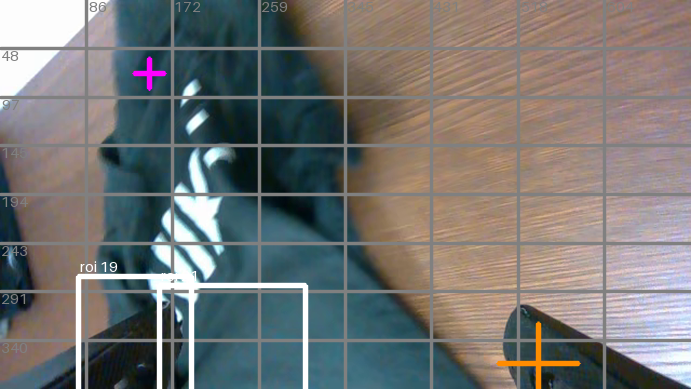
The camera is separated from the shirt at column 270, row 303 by twenty-eight centimetres.
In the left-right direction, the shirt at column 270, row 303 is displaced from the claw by six centimetres left.
